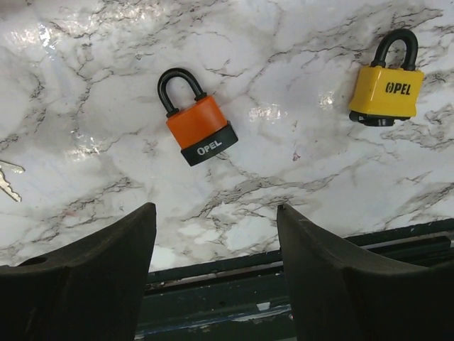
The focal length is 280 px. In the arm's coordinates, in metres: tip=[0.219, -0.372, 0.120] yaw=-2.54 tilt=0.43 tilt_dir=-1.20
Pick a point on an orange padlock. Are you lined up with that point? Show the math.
Orange padlock: at (201, 129)
Where the gripper would land: (210, 153)
Error right in the image ~ -0.006 m
Error up in the image ~ 0.019 m
Image right, in the arm's axes = (cos(yaw), sin(yaw)) = (cos(-2.54), sin(-2.54)) = (-0.824, -0.566)
Image up, in the arm's axes = (-sin(yaw), cos(yaw)) = (0.566, -0.824)
Move = error right * image right + error up * image up = -0.006 * (-0.824, -0.566) + 0.019 * (0.566, -0.824) = (0.016, -0.012) m
Target = tip + move = (0.219, -0.372) + (0.016, -0.012) = (0.235, -0.384) m
Distance to move = sqrt(0.016**2 + (-0.012)**2) = 0.02000 m
Lined up (within 0.02 m)? 0.02000 >= 0.02, so no
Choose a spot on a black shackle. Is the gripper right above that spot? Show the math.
Black shackle: at (174, 72)
Where the gripper would land: (210, 153)
Error right in the image ~ -0.025 m
Error up in the image ~ 0.059 m
Image right, in the arm's axes = (cos(yaw), sin(yaw)) = (cos(-2.54), sin(-2.54)) = (-0.824, -0.566)
Image up, in the arm's axes = (-sin(yaw), cos(yaw)) = (0.566, -0.824)
Move = error right * image right + error up * image up = -0.025 * (-0.824, -0.566) + 0.059 * (0.566, -0.824) = (0.054, -0.034) m
Target = tip + move = (0.219, -0.372) + (0.054, -0.034) = (0.273, -0.406) m
Distance to move = sqrt(0.054**2 + (-0.034)**2) = 0.064 m
Lined up (within 0.02 m)? 0.064 >= 0.02, so no
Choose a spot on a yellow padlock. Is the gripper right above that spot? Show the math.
Yellow padlock: at (386, 92)
Where the gripper would land: (210, 153)
Error right in the image ~ 0.132 m
Error up in the image ~ 0.046 m
Image right, in the arm's axes = (cos(yaw), sin(yaw)) = (cos(-2.54), sin(-2.54)) = (-0.824, -0.566)
Image up, in the arm's axes = (-sin(yaw), cos(yaw)) = (0.566, -0.824)
Move = error right * image right + error up * image up = 0.132 * (-0.824, -0.566) + 0.046 * (0.566, -0.824) = (-0.083, -0.113) m
Target = tip + move = (0.219, -0.372) + (-0.083, -0.113) = (0.136, -0.485) m
Distance to move = sqrt((-0.083)**2 + (-0.113)**2) = 0.140 m
Lined up (within 0.02 m)? 0.140 >= 0.02, so no
